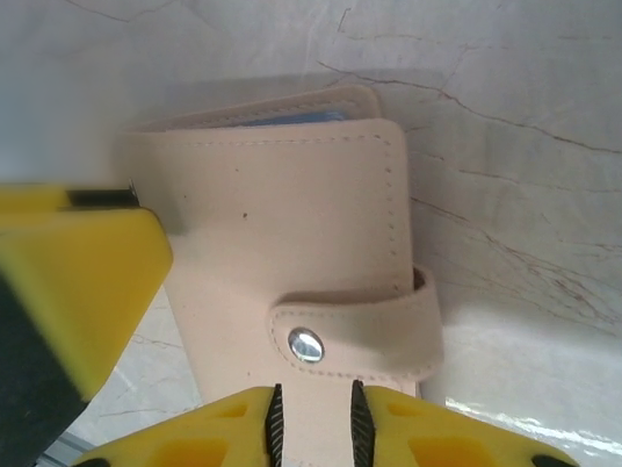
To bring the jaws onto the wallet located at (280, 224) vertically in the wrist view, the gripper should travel 2.9 cm up.
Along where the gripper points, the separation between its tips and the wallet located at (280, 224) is 2.7 cm.
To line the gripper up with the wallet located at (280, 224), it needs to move 0.8 cm left.
